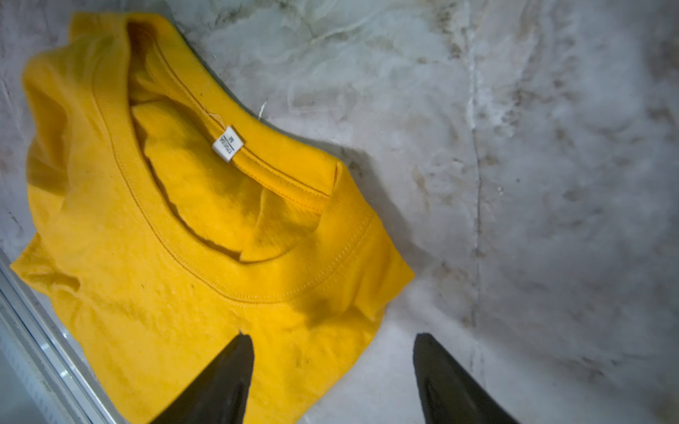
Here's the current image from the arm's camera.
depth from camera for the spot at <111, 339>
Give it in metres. Roughly 0.176 metres.
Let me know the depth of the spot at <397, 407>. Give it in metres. 0.125 metres.
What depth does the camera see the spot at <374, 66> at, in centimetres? Around 10.6 centimetres.
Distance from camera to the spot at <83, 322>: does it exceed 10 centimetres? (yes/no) yes
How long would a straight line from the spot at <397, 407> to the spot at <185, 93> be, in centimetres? Roughly 19.6 centimetres in a straight line.
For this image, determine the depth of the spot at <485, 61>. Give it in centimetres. I'd say 9.2 centimetres.
